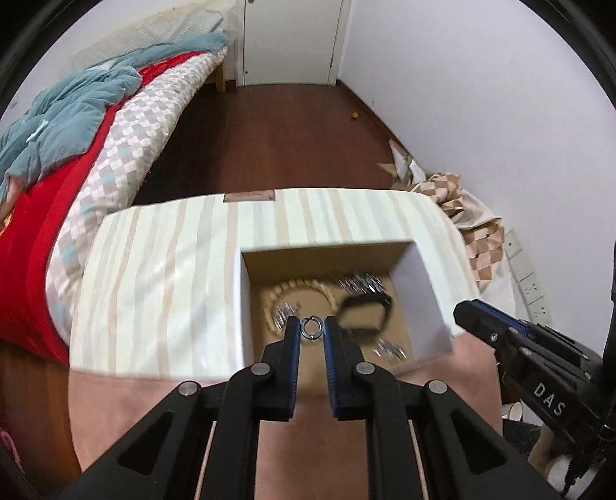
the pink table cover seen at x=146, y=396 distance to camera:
0.171 m
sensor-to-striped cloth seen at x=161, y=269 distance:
0.246 m
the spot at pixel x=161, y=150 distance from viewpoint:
0.456 m
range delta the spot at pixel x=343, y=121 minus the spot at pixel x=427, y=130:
0.436 m
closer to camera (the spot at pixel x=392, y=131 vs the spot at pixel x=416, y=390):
the spot at pixel x=416, y=390
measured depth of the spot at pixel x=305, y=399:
0.200 m
